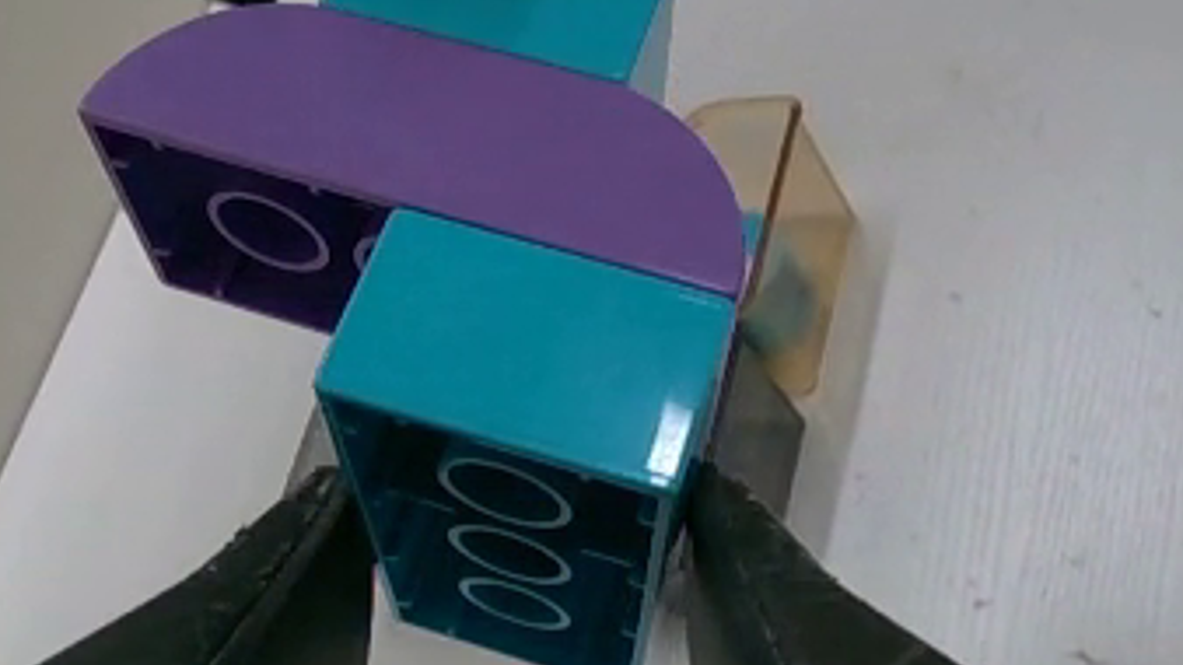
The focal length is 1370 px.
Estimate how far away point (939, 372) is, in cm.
43.8
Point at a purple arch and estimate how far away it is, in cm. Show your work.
Position in the image: (292, 120)
Edge pixels: (115, 180), (691, 136)
Size in the image = sqrt((691 - 115)^2 + (180 - 136)^2) = 578 px
Physical size ≈ 5.5 cm
Depth = focal length * physical size / size in the image = 1370 * 5.5 / 578 = 13.0 cm
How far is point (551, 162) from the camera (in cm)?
12.2
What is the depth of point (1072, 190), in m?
0.445
